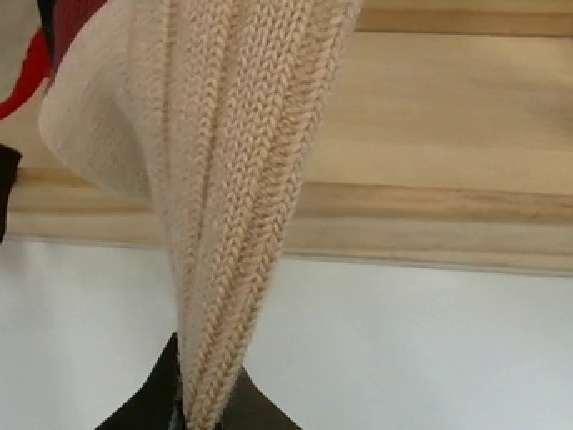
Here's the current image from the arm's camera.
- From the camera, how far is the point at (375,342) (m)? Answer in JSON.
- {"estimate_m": 0.357}
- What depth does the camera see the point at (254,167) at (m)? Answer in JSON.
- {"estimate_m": 0.075}
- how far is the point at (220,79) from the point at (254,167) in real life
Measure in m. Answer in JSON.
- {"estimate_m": 0.011}
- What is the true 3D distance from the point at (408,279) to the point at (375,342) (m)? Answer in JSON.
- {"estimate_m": 0.048}
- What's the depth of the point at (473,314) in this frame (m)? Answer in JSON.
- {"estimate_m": 0.371}
